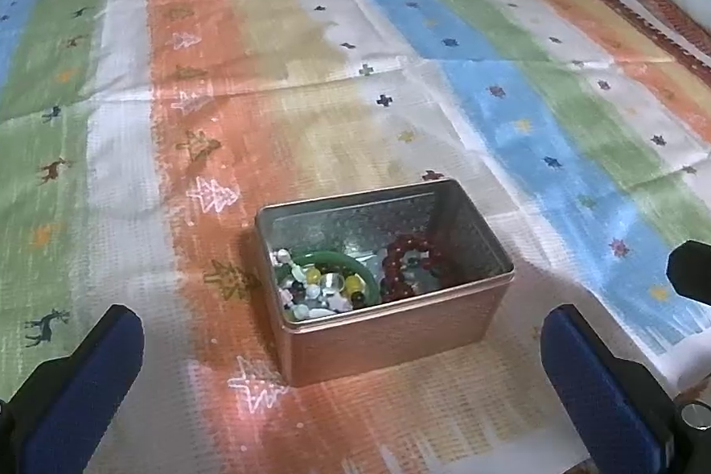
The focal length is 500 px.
[request] Imagine someone sliding the striped cloth located at (10, 94) over to the open copper-coloured metal box located at (388, 335). Right or left, in the image?
[reply] Right
[request] Down or up in the picture: which way must the open copper-coloured metal box located at (388, 335) go to end up at the striped cloth located at (10, 94)?
[reply] Up
[request] Does the striped cloth located at (10, 94) have to move farther from or closer to the camera to get to the open copper-coloured metal box located at (388, 335)?
[reply] Closer
[request] Is the open copper-coloured metal box located at (388, 335) narrow enough for a parallel gripper with a 50 mm stroke? Write 1 for yes and 0 for no.
[reply] 0
